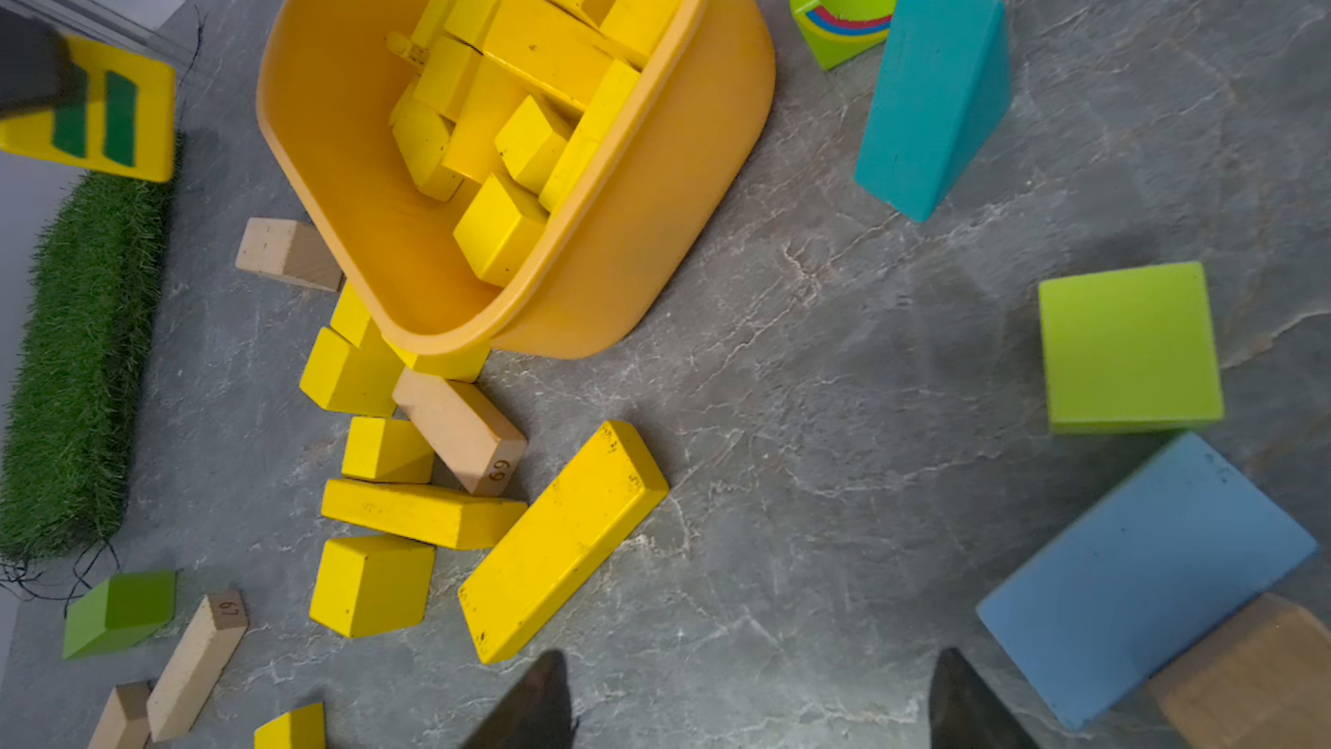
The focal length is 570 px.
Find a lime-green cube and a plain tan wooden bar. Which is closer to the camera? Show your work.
Lime-green cube: at (1127, 346), depth ≈ 11.8 cm
Plain tan wooden bar: at (460, 432), depth ≈ 23.3 cm
Compare the depths: 11.8 < 23.3
Closer to the camera: lime-green cube
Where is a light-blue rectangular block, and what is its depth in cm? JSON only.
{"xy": [1147, 576], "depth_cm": 12.1}
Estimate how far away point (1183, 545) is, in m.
0.119
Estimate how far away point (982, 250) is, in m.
0.164
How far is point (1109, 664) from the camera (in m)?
0.121
